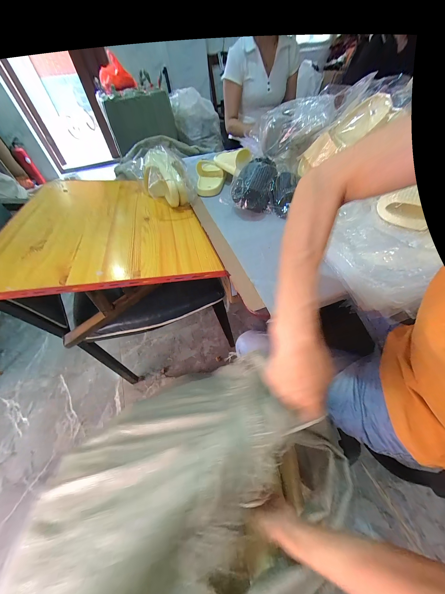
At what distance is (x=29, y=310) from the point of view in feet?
1.848

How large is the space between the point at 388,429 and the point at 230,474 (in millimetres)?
297

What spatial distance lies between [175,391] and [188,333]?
629mm

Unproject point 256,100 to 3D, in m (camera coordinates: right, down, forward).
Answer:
(0.187, -1.069, 1.126)

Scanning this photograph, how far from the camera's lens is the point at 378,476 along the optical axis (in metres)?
0.751

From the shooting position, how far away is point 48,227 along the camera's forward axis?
53.2 centimetres

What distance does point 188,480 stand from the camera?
29.1 cm

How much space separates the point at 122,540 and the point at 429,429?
0.471m

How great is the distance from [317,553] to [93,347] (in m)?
0.795

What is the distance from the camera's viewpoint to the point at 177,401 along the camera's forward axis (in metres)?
0.518

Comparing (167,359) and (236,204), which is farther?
(167,359)

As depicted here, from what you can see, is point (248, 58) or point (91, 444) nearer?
point (91, 444)

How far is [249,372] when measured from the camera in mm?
444

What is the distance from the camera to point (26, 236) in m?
0.475

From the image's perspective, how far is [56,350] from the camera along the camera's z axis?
3.915 feet

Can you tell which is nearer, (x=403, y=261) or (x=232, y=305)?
(x=403, y=261)

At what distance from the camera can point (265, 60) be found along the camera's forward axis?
905mm

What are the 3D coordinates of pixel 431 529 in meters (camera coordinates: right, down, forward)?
(0.664, 0.740, 0.658)

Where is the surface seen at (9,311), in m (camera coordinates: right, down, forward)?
(-0.551, 0.038, 0.536)

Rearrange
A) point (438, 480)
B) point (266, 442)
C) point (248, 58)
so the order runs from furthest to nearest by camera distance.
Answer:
point (248, 58) → point (438, 480) → point (266, 442)

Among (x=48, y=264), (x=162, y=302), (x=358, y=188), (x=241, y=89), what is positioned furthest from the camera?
(x=241, y=89)

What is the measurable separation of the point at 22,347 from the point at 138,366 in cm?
75.4

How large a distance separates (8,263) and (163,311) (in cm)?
37.5
